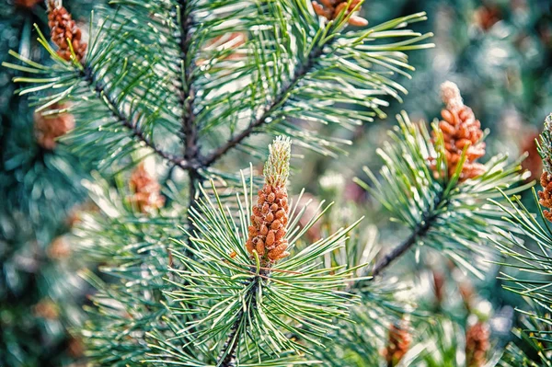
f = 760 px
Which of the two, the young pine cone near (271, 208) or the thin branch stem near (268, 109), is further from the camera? Measured from the camera, the farther of the young pine cone near (271, 208) and the thin branch stem near (268, 109) is the thin branch stem.
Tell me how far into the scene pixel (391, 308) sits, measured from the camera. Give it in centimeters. The camera sees pixel (391, 308) at a depth of 44.0 centimetres.
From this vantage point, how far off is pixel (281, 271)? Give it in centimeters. In this image, the depth of pixel (281, 271) is roughly 35.2 centimetres.
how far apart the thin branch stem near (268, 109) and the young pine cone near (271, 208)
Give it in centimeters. In the real scene, the thin branch stem near (268, 109) and the young pine cone near (271, 208) are separated by 9.0 centimetres, point to point.
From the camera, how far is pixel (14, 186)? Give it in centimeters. Looking through the camera, pixel (14, 186) is about 55.2 centimetres away.
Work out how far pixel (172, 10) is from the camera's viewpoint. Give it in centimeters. The scene depth at pixel (172, 10) is 41.6 centimetres.
